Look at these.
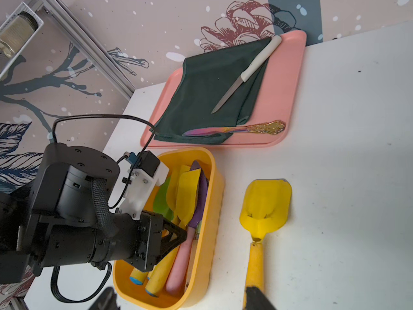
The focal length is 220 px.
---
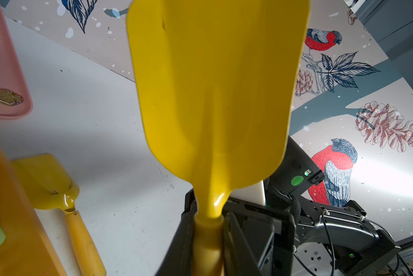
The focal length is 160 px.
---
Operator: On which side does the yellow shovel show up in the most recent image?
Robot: left
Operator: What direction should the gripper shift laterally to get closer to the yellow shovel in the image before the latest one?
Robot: right
